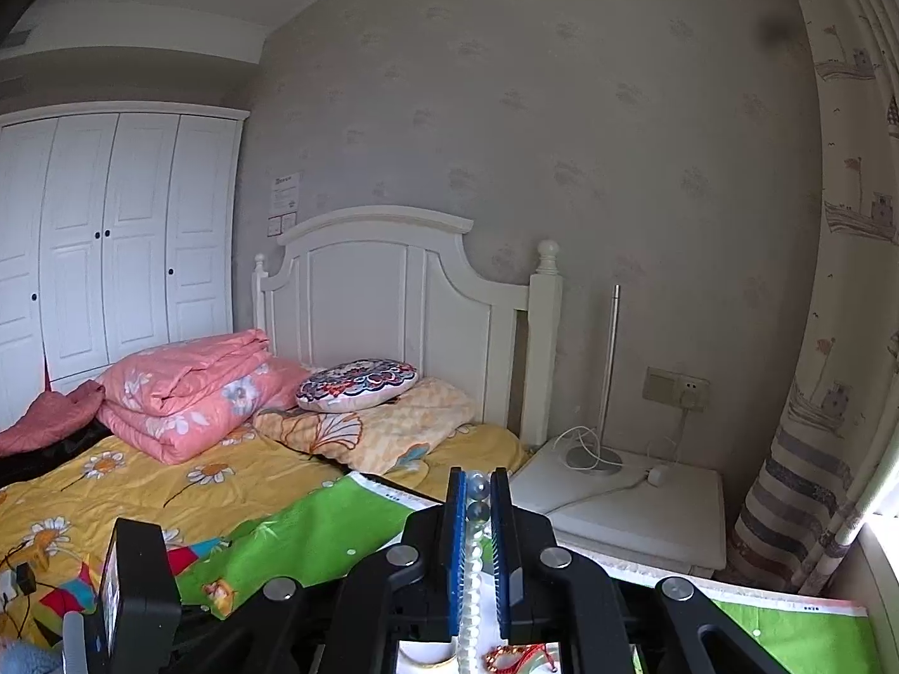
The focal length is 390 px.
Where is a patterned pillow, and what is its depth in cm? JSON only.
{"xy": [359, 384], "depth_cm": 104.5}
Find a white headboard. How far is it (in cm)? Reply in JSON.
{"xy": [369, 281], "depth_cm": 133.9}
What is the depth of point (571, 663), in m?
0.051
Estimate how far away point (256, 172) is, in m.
1.678
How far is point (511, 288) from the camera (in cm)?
108.0
